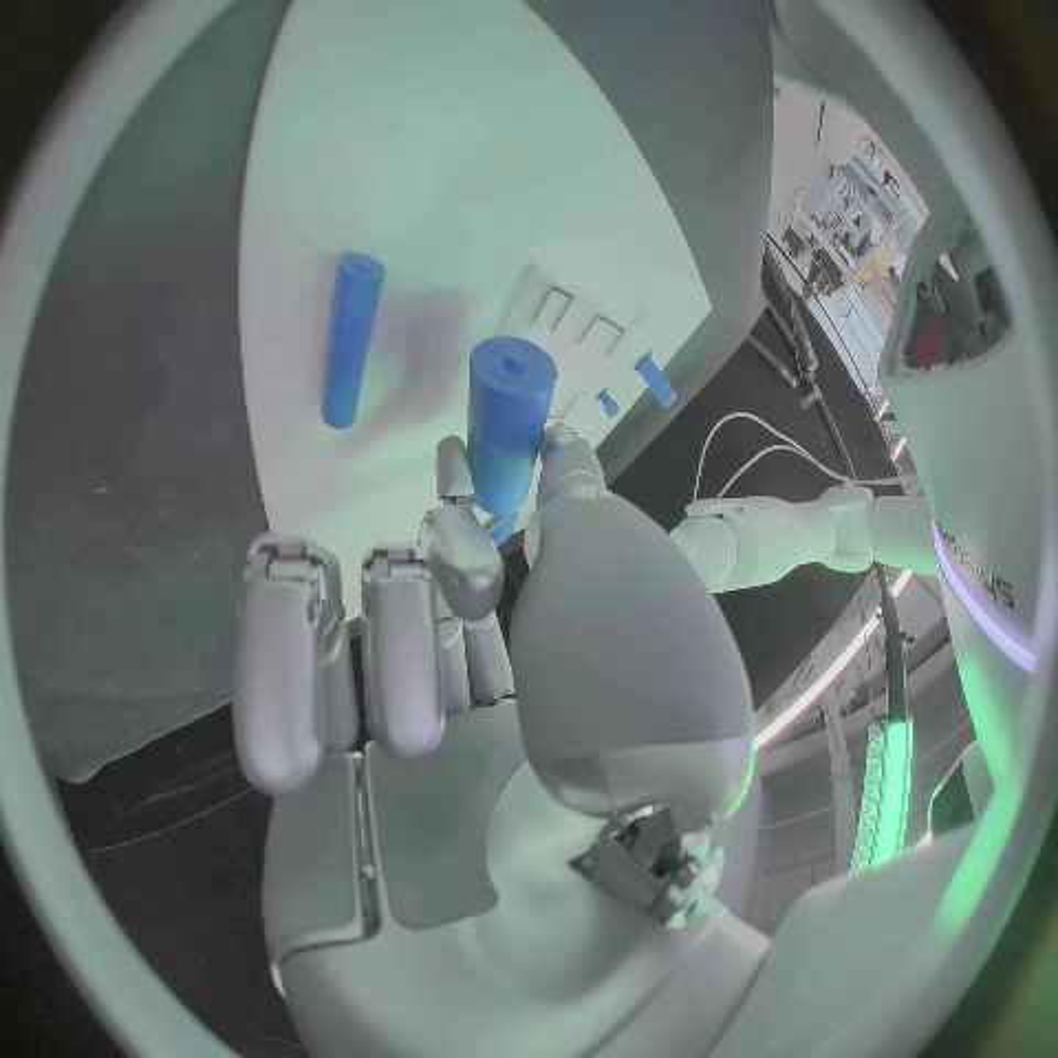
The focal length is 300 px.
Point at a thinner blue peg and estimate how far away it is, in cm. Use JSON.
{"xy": [351, 336], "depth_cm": 7.4}
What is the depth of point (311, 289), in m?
0.066
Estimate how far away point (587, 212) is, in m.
0.101
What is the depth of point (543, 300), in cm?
11.7
